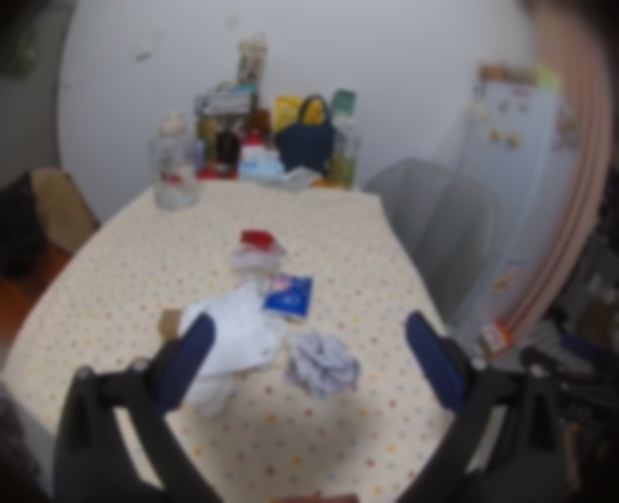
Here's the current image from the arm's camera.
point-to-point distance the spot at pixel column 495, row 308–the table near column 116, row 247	1646 millimetres
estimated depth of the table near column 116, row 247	344 millimetres
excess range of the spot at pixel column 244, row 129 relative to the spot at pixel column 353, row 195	209 millimetres
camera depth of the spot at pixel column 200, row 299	290 millimetres
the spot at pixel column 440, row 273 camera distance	622 millimetres
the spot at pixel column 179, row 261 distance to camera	347 millimetres
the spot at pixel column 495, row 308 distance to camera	1040 millimetres
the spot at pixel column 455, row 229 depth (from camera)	597 millimetres
